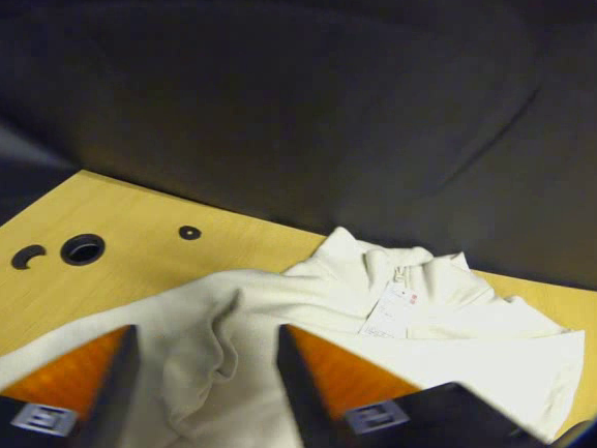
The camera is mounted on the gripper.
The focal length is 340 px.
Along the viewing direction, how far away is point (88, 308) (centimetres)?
24.1 cm
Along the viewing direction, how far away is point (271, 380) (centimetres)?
21.2 cm
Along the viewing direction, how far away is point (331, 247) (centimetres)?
32.6 cm
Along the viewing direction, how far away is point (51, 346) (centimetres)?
19.2 cm
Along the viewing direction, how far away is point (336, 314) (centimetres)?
26.3 cm
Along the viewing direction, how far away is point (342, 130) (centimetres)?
23.3 cm
